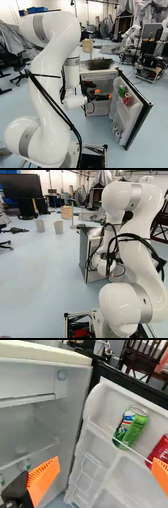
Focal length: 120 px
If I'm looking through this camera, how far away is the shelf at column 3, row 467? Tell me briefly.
Looks like 45.9 cm.
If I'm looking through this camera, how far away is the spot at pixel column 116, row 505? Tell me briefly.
Looks like 44.1 cm.
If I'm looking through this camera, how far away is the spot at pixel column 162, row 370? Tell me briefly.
Looks like 184.9 cm.
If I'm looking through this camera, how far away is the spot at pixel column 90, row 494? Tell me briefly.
Looks like 50.8 cm.
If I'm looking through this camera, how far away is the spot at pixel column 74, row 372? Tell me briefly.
Looks like 41.7 cm.
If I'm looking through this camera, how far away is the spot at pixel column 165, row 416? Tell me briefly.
Looks like 25.6 cm.
